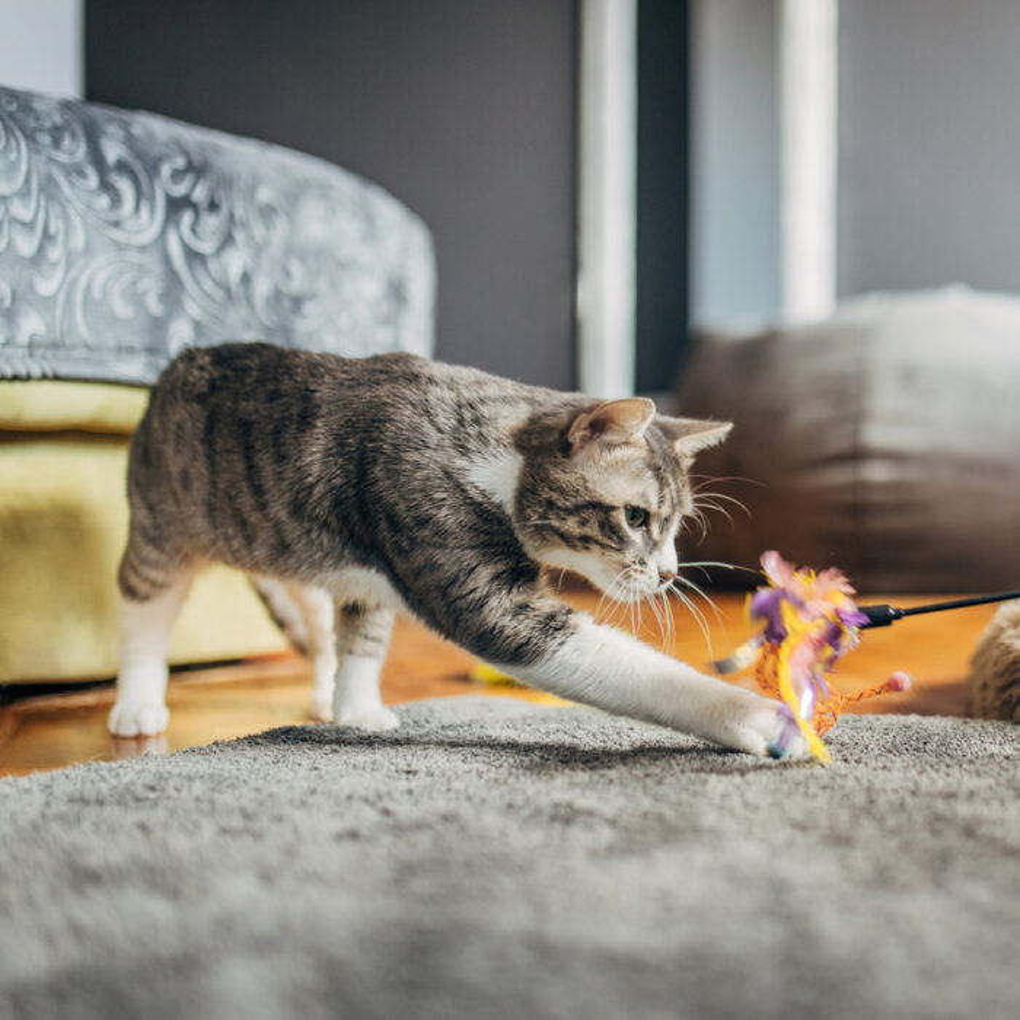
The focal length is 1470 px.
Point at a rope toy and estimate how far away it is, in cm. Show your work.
Location: (803, 650)
Edge pixels: (777, 552), (818, 759)
Size in pixels = √((818 - 777)² + (759 - 552)²) = 211 px
True size ≈ 12.0 cm
Depth = focal length × true size / size in pixels = 1470 × 12.0 / 211 = 83.6 cm
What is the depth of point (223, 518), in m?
1.052
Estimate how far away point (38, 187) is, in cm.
111.5
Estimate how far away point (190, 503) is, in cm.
107.2
